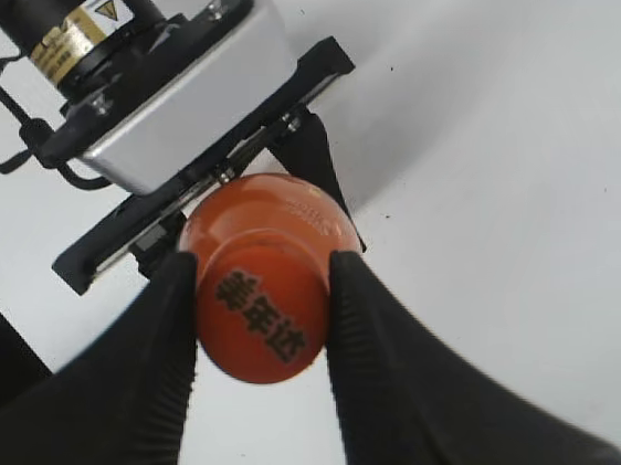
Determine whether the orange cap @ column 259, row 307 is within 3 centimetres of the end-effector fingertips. Yes.
